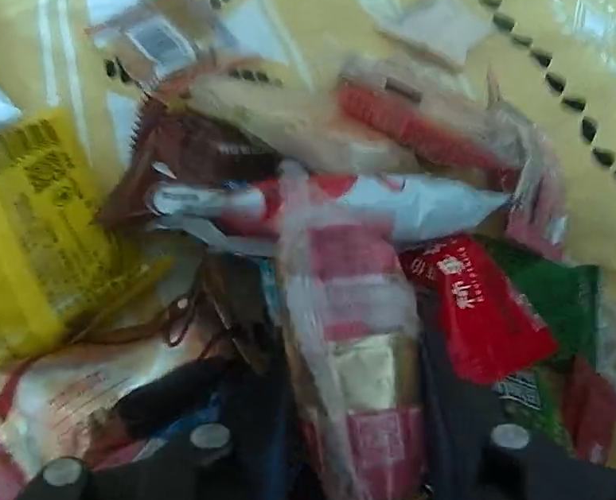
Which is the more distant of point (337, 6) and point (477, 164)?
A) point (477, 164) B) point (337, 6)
B) point (337, 6)
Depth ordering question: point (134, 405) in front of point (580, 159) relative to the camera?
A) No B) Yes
B) Yes
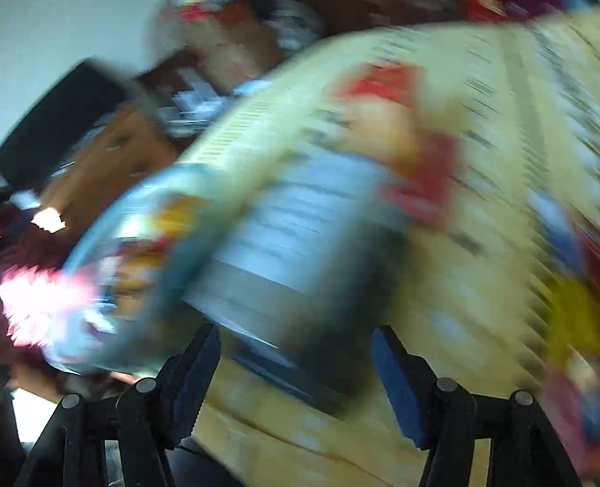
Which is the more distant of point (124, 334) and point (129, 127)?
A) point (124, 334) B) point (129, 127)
B) point (129, 127)
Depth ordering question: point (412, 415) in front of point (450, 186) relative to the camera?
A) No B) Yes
B) Yes
